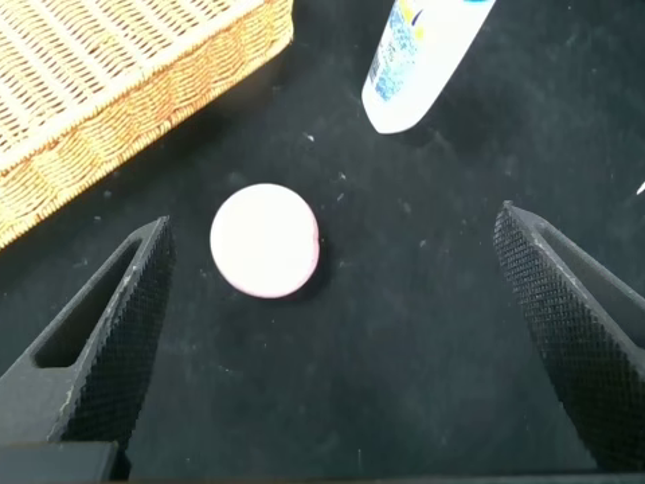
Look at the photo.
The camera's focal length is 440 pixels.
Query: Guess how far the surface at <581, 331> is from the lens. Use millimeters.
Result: From the viewpoint of this photo, the surface at <581, 331> is 87 mm away.
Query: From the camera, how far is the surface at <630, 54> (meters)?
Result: In camera coordinates, the surface at <630, 54> has a depth of 0.385 m.
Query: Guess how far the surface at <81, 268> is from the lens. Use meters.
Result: In camera coordinates, the surface at <81, 268> has a depth of 0.268 m.
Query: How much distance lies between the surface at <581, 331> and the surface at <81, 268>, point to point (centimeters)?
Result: A straight line from the surface at <581, 331> to the surface at <81, 268> would be 27.3 cm long.
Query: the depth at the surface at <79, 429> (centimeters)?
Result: In this image, the depth of the surface at <79, 429> is roughly 6.6 cm.
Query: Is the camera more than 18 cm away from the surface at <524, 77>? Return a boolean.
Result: true
